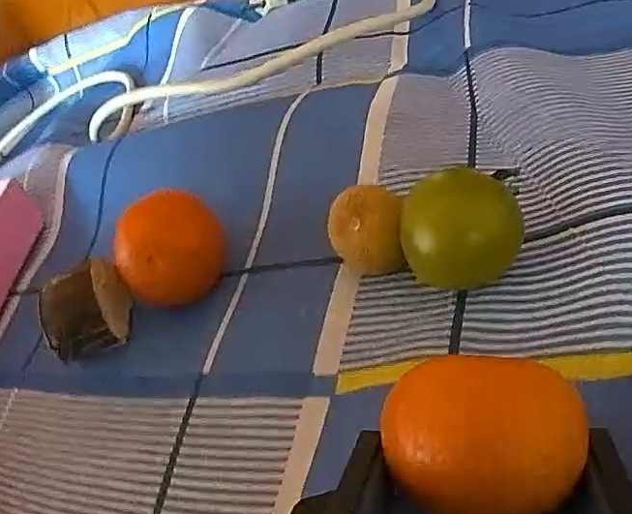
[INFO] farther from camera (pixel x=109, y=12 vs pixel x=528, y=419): pixel x=109, y=12
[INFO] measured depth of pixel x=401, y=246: 6.7 inches
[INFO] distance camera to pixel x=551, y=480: 3.6 inches
